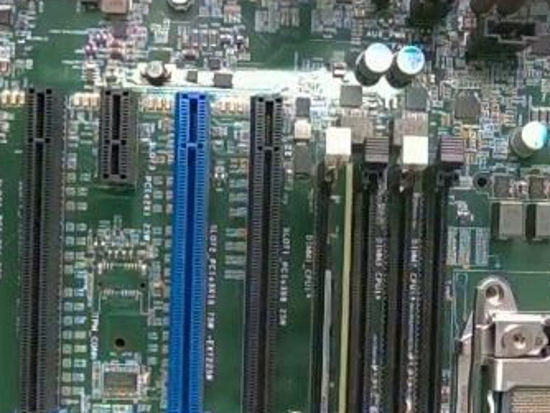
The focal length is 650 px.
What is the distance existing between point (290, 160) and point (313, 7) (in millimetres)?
45

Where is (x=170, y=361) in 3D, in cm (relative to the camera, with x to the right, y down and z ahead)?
(-2.9, 4.2, 17.5)

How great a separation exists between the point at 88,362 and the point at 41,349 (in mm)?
13

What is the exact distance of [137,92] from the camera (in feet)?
0.614

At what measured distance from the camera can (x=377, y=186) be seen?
0.180 m

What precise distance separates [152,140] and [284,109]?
0.127ft

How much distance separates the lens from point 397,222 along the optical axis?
0.605 ft

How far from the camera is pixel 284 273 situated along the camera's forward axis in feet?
0.607

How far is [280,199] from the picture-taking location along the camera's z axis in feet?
0.604

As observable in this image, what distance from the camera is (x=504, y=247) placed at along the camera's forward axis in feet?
0.617

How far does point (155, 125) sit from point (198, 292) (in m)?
0.049

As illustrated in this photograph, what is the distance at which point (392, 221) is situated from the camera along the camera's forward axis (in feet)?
0.604

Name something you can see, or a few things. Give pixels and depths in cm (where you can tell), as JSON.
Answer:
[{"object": "motherboard", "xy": [137, 278], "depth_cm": 18.4}, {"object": "ram", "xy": [344, 328]}]

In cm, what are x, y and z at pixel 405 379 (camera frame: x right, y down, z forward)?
(3.8, 5.0, 18.3)

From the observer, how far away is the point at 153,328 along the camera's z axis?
183 mm
